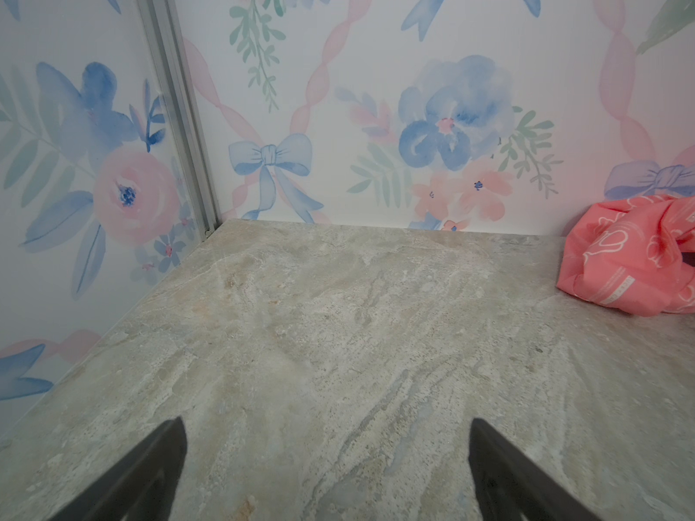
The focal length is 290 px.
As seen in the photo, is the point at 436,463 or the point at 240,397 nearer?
the point at 436,463

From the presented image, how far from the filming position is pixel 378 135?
44.3cm

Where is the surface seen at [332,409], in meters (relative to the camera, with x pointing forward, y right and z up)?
(0.221, -0.012, -0.107)

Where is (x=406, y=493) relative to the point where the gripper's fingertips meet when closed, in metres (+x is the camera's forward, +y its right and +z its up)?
(0.086, 0.044, -0.080)

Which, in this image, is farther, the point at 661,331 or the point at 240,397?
the point at 661,331

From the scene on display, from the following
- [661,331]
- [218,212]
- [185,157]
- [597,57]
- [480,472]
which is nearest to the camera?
[480,472]

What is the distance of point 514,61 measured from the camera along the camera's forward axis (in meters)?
0.391

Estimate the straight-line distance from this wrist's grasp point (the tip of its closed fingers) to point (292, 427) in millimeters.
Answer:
134

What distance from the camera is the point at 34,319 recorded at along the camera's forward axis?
25.6cm

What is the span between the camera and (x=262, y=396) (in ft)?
0.746

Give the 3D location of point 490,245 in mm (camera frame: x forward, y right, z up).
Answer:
(430, 199, 18)

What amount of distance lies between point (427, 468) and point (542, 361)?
0.145 m

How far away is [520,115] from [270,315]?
1.337 ft

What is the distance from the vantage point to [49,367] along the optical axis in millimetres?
272

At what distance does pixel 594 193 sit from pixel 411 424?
441 millimetres

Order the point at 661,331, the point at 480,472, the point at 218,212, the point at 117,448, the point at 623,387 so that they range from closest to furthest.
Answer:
the point at 480,472 < the point at 117,448 < the point at 623,387 < the point at 661,331 < the point at 218,212

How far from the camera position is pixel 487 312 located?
12.43 inches

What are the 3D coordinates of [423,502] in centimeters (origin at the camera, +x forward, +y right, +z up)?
(17.6, 4.5, -13.5)

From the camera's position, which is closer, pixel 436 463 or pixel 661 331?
pixel 436 463

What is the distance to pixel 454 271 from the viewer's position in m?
0.377

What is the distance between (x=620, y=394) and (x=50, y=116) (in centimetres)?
55.0

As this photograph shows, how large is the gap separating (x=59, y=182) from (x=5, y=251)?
8.0 cm

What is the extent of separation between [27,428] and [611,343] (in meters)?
0.489

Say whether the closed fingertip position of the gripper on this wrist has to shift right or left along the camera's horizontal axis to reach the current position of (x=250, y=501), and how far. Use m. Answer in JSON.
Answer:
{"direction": "left", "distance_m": 0.051}

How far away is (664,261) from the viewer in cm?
31.9

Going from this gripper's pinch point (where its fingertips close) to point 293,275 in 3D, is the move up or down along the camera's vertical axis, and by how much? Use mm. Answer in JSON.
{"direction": "up", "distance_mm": 34}

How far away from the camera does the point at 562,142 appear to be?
428 millimetres
